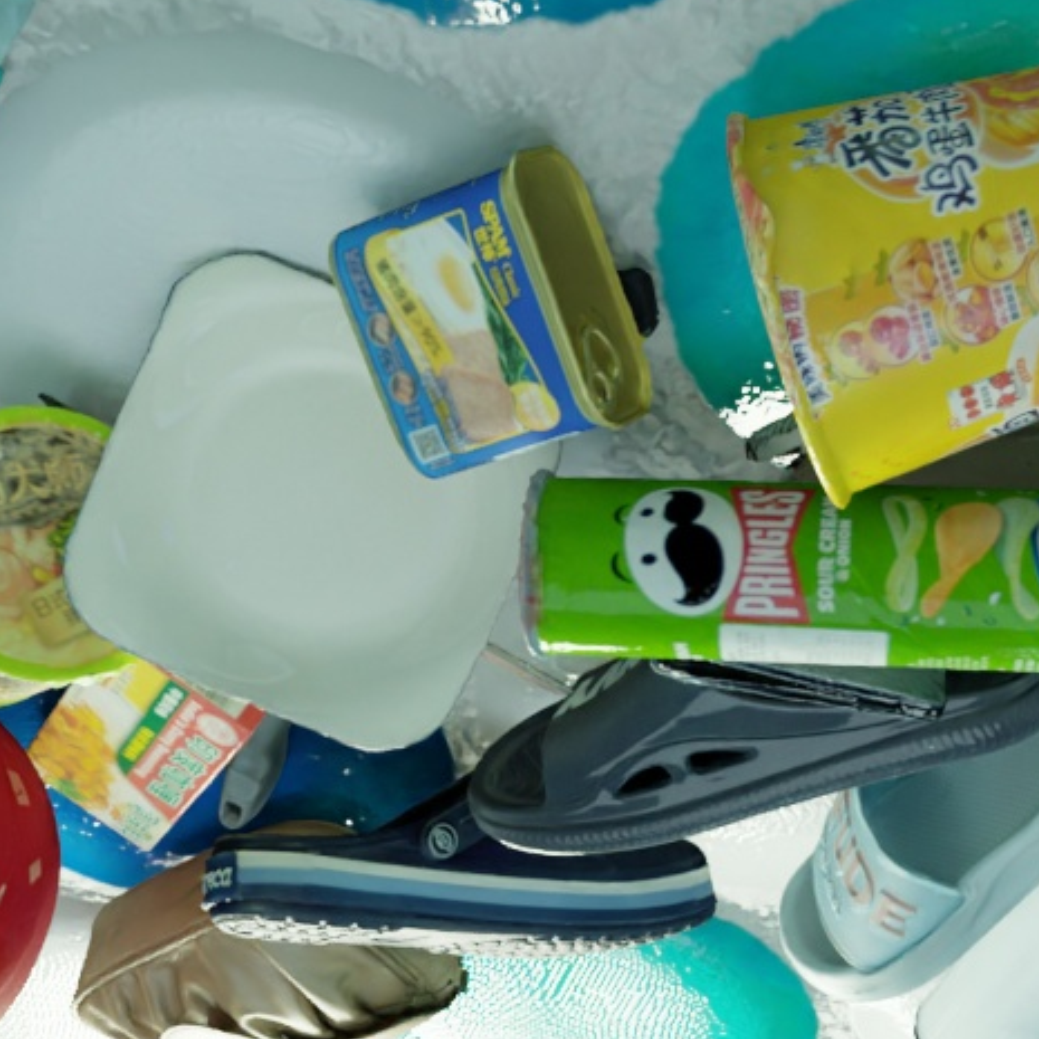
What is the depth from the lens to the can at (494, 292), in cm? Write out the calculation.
Edge pixels: (384, 410), (656, 294)
Actual span across the view: about 10.7 cm
Apparent span = sqrt((656 - 384)^2 + (410 - 294)^2) = 296 px
Focal length: about 2050 px
Depth = focal length * actual span / apparent span = 2050 * 10.7 / 296 = 74.1 cm
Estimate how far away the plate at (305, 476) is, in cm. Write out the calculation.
Edge pixels: (116, 419), (513, 592)
Actual span across the view: about 17.0 cm
Apparent span = sqrt((513 - 116)^2 + (592 - 419)^2) = 433 px
Depth = focal length * actual span / apparent span = 2050 * 17.0 / 433 = 80.5 cm
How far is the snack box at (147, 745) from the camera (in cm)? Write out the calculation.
Edge pixels: (242, 701), (137, 848)
Actual span across the view: about 8.4 cm
Apparent span = sqrt((242 - 137)^2 + (848 - 701)^2) = 181 px
Depth = focal length * actual span / apparent span = 2050 * 8.4 / 181 = 95.1 cm
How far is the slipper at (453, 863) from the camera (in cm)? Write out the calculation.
Edge pixels: (206, 856), (716, 895)
Actual span across the view: about 24.6 cm
Apparent span = sqrt((716 - 206)^2 + (895 - 856)^2) = 511 px
Depth = focal length * actual span / apparent span = 2050 * 24.6 / 511 = 98.7 cm
